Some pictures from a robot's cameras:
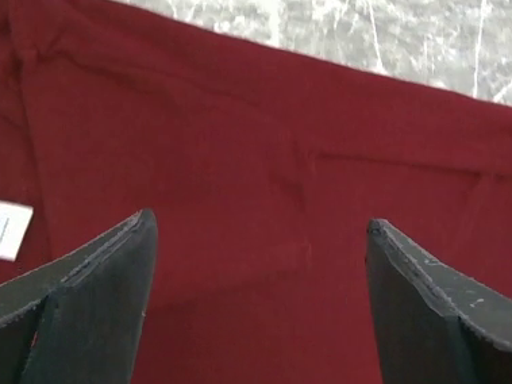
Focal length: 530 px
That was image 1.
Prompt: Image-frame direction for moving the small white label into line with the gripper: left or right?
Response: Right

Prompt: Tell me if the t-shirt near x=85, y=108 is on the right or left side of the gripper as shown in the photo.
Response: Left

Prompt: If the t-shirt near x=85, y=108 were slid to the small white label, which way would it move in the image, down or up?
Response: Down

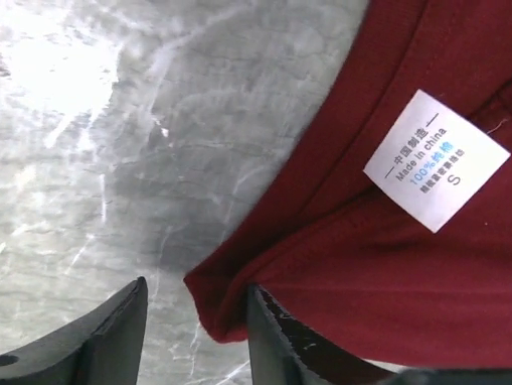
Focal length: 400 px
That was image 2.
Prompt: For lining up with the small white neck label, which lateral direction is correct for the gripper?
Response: Right

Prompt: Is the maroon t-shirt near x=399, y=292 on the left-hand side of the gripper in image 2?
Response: No

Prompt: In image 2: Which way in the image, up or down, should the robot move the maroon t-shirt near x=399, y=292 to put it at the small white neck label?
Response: Up

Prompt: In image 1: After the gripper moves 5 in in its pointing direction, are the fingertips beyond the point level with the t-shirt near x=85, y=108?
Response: No

